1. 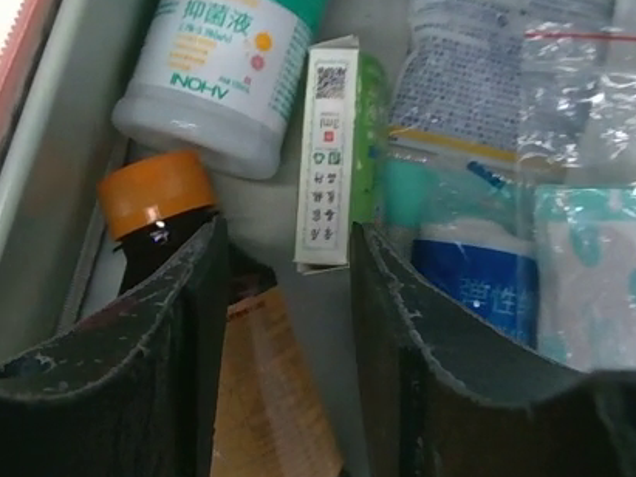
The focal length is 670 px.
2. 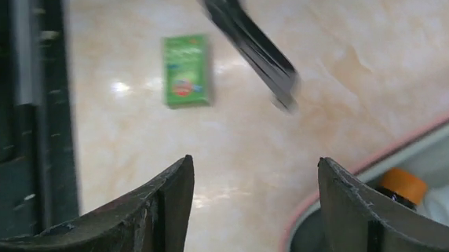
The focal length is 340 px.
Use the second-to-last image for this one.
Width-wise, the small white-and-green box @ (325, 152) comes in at 2.2 cm.
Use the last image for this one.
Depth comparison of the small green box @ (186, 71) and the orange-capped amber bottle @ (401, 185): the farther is the small green box.
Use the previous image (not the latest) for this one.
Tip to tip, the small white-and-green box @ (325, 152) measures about 6.1 cm.
